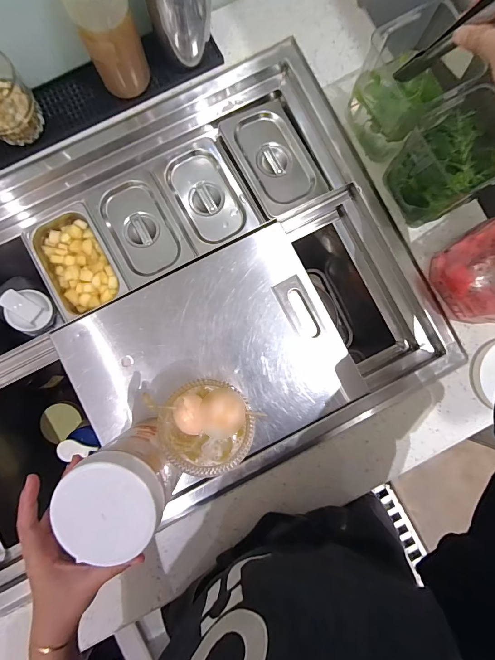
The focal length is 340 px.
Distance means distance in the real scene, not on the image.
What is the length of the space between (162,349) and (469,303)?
1.329 feet

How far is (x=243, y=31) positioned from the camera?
48.7 centimetres

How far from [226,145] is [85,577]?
54.5 cm

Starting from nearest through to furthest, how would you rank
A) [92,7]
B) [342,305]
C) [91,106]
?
1. [92,7]
2. [91,106]
3. [342,305]

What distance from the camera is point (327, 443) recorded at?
1.499 feet

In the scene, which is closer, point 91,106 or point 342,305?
point 91,106

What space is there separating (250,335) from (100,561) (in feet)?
0.95

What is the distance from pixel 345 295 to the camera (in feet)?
2.20

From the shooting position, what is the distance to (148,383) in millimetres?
457

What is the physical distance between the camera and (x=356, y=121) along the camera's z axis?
1.574 ft

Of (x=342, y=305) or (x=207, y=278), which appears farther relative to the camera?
(x=342, y=305)

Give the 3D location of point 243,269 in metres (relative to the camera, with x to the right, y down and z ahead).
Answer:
(-0.006, -0.083, 0.466)

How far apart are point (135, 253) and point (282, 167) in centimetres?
25.6

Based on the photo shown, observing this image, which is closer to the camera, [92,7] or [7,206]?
[92,7]

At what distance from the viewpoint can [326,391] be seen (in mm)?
458

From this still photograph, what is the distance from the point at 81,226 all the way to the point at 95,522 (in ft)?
1.37

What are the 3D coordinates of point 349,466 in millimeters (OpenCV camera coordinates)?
(138, 185, 457)

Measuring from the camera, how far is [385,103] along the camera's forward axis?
41.9cm

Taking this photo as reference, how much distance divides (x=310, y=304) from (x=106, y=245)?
1.037 feet

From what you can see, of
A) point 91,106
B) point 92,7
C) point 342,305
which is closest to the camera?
point 92,7

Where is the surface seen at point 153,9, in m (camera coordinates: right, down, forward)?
(-0.109, -0.373, 0.392)

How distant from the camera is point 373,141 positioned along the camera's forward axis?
0.48 m

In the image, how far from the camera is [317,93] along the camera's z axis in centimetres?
48.1
